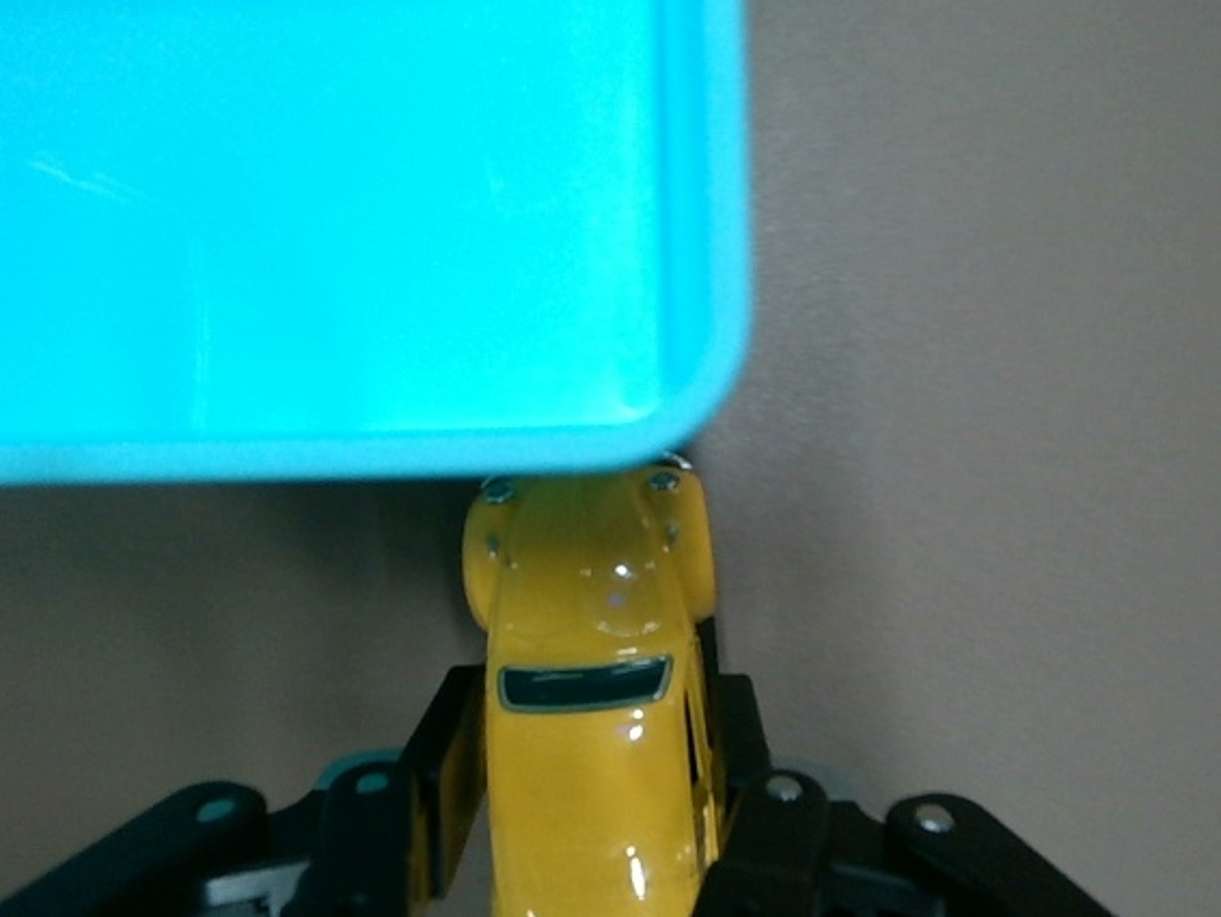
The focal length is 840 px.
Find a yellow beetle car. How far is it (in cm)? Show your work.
Position in the image: (585, 568)
Edge pixels: (487, 715), (706, 697)
Span in pixels = sqrt((706 - 487)^2 + (715 - 697)^2) = 220 px
Real span: about 3.6 cm
Depth = focal length * real span / span in pixels = 840 * 3.6 / 220 = 13.7 cm
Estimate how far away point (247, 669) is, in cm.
18.3
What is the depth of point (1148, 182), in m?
0.181
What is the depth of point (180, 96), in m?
0.188
